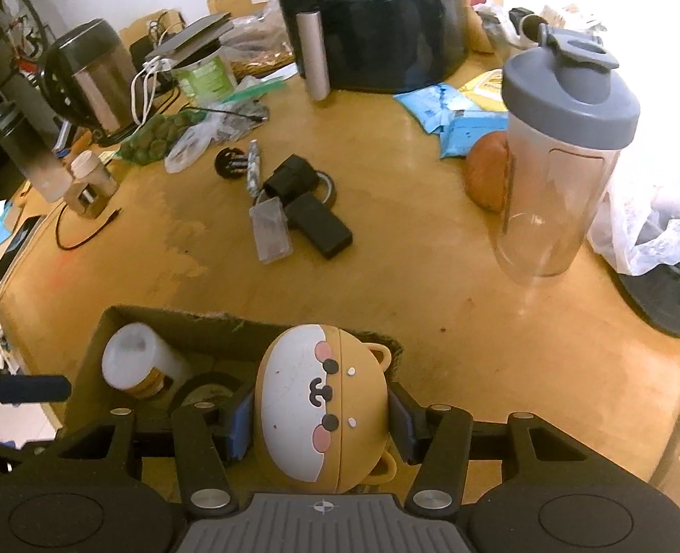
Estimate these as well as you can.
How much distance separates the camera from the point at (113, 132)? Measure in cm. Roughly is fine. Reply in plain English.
The depth of the point at (113, 132) is 63 cm.
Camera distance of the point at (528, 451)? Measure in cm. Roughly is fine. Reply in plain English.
In camera coordinates, the point at (528, 451) has a depth of 7 cm.
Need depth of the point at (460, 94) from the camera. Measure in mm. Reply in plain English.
In camera coordinates, the point at (460, 94) has a depth of 437 mm.
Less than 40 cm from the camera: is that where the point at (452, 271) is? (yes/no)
Yes
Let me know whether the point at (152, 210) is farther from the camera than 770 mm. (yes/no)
No
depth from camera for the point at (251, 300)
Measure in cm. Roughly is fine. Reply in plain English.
Relative to the camera, the point at (251, 300) sits at a depth of 34 cm.
